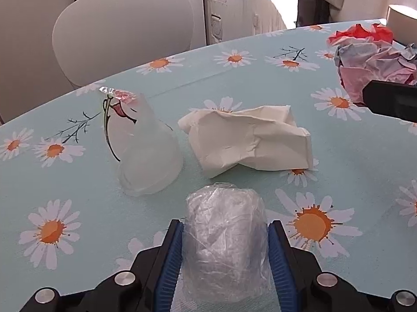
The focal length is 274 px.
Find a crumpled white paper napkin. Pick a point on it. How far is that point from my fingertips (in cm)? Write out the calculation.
Where the fingertips would meet: at (223, 231), depth ~ 13.1 cm
Crumpled white paper napkin: at (251, 142), depth ~ 19.7 cm
Ahead = object depth - fingertip depth = 19.7 - 13.1 = 6.6 cm
Right of the fingertips ~ 2.0 cm
Down from the fingertips ~ -4.8 cm
Total distance = sqrt(ahead**2 + right**2 + down**2) = sqrt(6.6**2 + 2.0**2 + (-4.8)**2) = 8.4 cm
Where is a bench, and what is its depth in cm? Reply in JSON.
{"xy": [4, 190], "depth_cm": 20.4}
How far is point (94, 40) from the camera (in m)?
0.602
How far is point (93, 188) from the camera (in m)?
0.208
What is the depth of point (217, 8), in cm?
102.8
